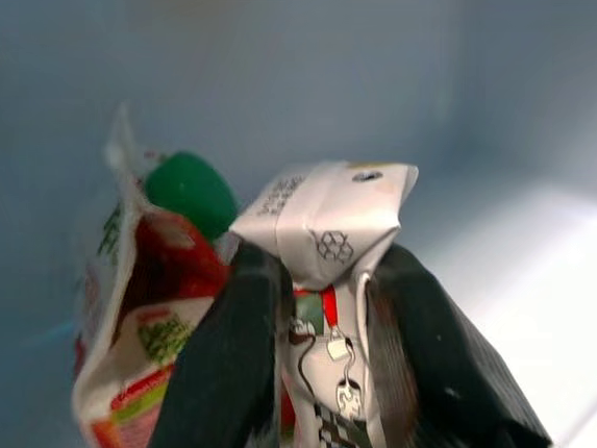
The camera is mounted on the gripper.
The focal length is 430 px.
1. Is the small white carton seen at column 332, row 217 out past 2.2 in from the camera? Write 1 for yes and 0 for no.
1
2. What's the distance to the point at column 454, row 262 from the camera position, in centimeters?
23.4
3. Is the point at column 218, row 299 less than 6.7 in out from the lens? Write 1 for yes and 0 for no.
1
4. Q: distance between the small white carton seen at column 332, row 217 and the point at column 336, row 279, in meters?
0.015
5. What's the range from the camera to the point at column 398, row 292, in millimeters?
69
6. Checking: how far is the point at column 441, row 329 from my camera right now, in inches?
2.5
